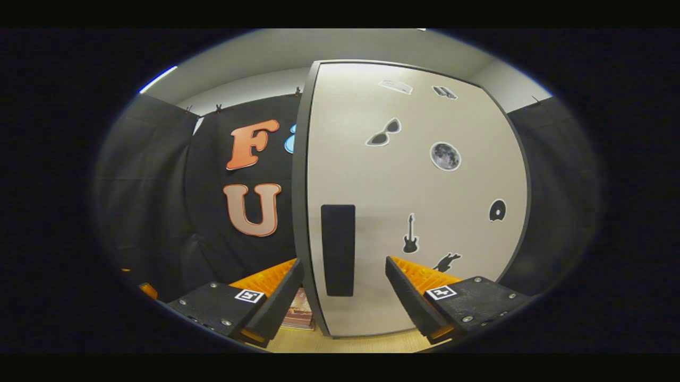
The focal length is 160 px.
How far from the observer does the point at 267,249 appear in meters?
0.742

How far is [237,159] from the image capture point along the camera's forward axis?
659 millimetres

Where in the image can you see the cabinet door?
(414,213)

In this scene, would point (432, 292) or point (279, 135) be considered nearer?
point (432, 292)

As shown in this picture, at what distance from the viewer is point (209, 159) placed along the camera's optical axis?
581mm

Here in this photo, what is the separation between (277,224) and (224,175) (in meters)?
0.413

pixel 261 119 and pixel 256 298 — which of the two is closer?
pixel 256 298

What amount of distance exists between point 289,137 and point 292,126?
0.282 ft

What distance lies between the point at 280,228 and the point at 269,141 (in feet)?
1.636

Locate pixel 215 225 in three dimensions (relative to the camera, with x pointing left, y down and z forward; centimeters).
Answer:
(64.8, 12.7, 62.9)

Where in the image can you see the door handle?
(337,249)

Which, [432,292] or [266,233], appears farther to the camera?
[266,233]

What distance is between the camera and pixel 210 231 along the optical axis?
2.012 feet

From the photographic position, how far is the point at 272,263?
2.487 feet

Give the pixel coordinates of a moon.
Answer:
[445, 155]

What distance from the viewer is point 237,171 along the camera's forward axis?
2.188 ft

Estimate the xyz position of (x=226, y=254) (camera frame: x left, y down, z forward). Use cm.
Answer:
(62.0, 31.7, 65.4)

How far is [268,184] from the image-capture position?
0.710 meters

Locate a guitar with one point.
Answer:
(409, 239)

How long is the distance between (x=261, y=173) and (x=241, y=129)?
326 mm

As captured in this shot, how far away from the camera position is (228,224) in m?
0.670
